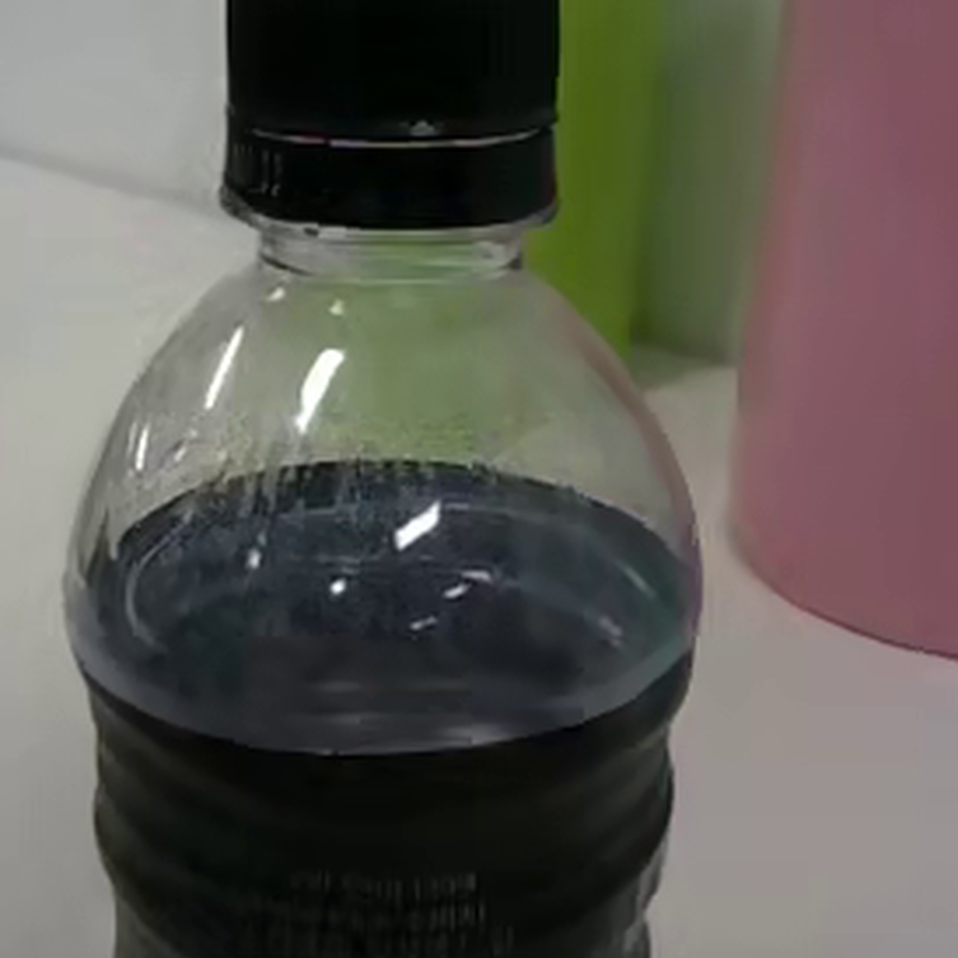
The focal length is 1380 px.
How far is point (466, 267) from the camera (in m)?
0.126
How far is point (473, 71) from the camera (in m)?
0.114
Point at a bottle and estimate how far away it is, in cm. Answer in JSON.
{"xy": [382, 631], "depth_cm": 12.5}
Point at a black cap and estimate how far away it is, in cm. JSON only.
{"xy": [379, 89], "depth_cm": 11.4}
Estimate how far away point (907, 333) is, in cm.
34.0
